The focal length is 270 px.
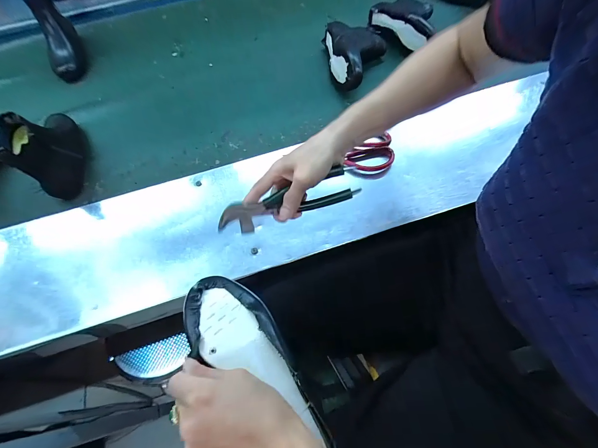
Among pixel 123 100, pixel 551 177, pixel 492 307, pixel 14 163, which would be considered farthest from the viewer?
pixel 123 100

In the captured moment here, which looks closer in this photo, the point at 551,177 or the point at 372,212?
the point at 551,177

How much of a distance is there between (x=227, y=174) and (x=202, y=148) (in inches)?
5.03

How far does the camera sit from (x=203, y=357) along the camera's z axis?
0.876 ft

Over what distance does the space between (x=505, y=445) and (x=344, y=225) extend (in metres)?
0.363

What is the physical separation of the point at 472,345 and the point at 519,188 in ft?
0.804

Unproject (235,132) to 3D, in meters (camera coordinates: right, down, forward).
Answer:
(-0.142, -0.204, 0.603)

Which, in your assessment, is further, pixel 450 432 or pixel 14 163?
pixel 14 163

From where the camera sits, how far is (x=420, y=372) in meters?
0.424

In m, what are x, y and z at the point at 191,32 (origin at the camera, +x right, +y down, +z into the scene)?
(-0.323, -0.574, 0.810)

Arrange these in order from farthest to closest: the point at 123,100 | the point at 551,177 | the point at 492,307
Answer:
1. the point at 123,100
2. the point at 492,307
3. the point at 551,177

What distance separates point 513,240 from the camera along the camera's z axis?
20.7cm

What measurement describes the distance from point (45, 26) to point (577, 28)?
106.7 centimetres

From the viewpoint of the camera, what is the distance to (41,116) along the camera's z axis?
64.3cm

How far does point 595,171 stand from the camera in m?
0.164

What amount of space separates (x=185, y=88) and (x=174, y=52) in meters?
0.106

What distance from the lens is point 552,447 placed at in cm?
33.6

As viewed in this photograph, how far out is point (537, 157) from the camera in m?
0.189

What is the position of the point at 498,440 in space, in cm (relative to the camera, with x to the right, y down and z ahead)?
(26.5, 28.9, 36.0)

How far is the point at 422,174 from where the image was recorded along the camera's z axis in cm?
49.2

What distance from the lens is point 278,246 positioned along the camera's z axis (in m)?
0.445

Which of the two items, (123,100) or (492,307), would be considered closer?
(492,307)

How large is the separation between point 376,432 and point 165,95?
0.851 metres
